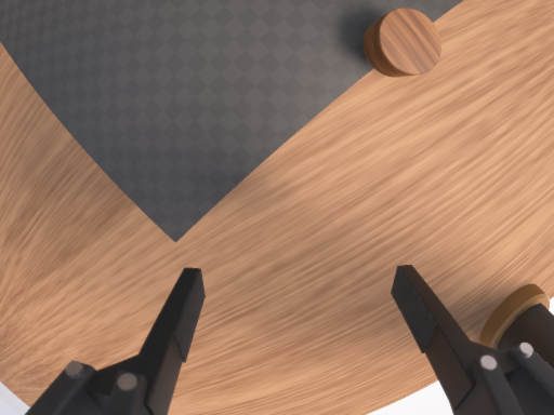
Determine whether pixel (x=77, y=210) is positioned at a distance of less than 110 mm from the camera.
No.
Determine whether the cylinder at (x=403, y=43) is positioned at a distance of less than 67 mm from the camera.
No.
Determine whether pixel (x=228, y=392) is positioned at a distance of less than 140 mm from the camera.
No.
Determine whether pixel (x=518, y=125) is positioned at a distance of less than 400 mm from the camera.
Yes.
